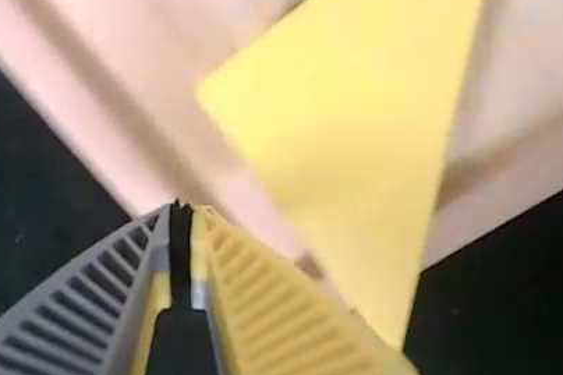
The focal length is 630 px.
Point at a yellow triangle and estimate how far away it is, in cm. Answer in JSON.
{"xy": [336, 105], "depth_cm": 12.6}
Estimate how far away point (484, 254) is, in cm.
13.8
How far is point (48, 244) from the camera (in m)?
0.143
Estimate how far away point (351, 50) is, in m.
0.122
